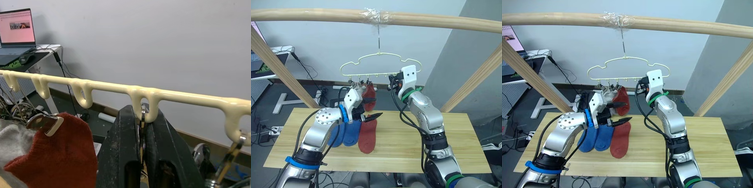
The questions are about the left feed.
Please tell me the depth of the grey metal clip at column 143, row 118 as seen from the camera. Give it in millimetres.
79 mm.
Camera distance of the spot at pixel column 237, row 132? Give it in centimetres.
6.9 cm.
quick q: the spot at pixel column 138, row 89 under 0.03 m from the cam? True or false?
False.
